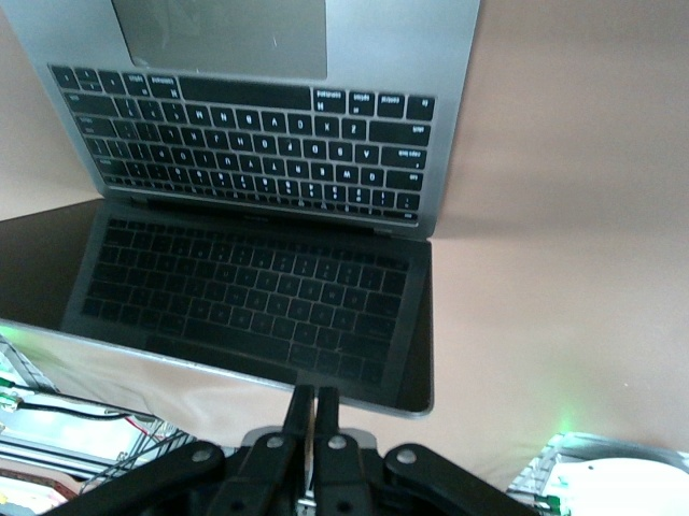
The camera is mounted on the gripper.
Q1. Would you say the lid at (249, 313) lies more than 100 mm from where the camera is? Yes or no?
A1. Yes

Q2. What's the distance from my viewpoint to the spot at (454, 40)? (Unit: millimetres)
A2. 234 mm from the camera.

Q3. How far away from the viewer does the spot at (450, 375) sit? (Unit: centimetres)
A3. Somewhere near 48.0 cm.

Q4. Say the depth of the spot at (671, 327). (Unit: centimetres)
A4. Approximately 36.6 cm.

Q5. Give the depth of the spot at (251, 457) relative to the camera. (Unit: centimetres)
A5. Looks like 11.0 cm.

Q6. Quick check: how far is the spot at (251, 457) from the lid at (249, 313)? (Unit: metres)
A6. I'd say 0.147 m.

